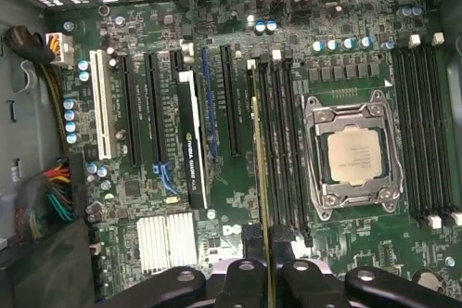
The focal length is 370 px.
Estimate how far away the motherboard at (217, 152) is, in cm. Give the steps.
Actual size ≈ 30.5 cm
Edges: (84, 169), (451, 123)
Apparent size = √((451 - 84)² + (169 - 123)²) = 370 px
Depth = focal length × actual size / apparent size = 370 × 30.5 / 370 = 30.5 cm
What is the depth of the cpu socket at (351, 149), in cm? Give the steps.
Actual size ≈ 8.3 cm
Edges: (346, 105), (358, 205)
Apparent size = √((358 - 346)² + (205 - 105)²) = 101 px
Depth = focal length × actual size / apparent size = 370 × 8.3 / 101 = 30.4 cm
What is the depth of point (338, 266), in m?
0.303
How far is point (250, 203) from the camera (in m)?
0.302
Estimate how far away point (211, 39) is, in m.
0.305
